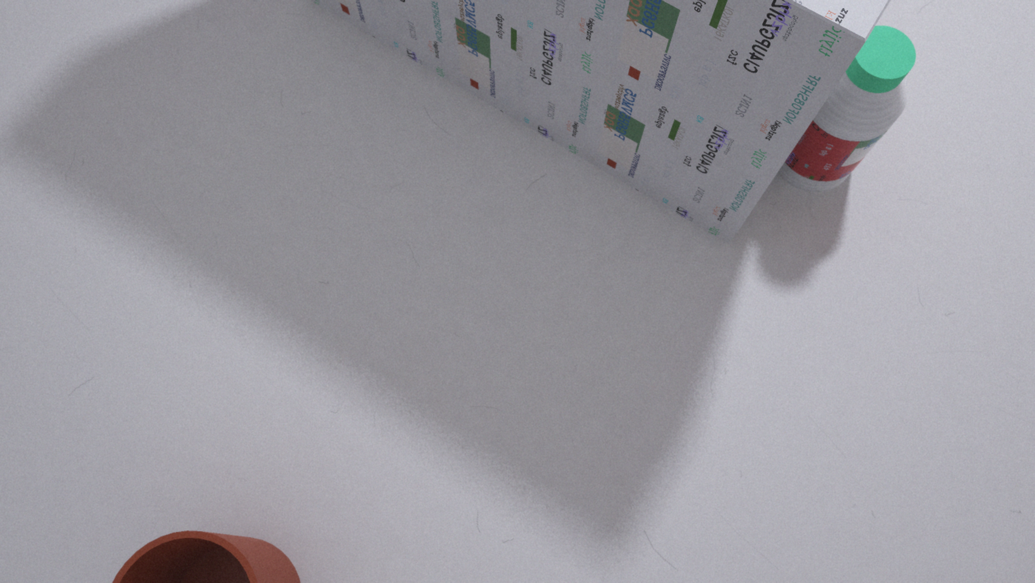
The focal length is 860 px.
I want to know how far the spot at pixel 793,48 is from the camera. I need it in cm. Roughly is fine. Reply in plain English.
Depth: 33 cm.
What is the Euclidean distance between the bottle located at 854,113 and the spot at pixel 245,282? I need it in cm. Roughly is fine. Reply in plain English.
roughly 34 cm
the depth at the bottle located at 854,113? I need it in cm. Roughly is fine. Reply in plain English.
It's 44 cm away.
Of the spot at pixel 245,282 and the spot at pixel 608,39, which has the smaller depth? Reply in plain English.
Pretty sure it's the spot at pixel 608,39.
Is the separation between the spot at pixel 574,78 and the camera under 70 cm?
yes
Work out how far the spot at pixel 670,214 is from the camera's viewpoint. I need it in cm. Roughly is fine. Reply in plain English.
51 cm or so.
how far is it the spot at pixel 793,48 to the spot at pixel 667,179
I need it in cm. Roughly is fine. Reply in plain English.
roughly 15 cm
